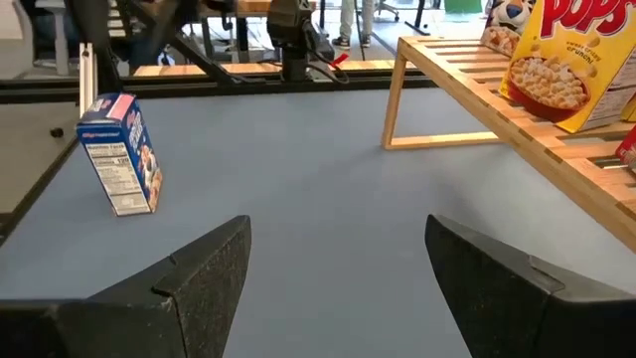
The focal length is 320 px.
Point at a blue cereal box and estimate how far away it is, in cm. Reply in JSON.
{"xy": [113, 137], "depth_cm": 32.0}
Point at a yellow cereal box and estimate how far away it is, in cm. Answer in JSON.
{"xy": [570, 75], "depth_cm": 22.2}
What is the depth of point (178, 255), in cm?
7.5
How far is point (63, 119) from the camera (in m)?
0.561
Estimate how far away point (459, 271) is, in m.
0.086
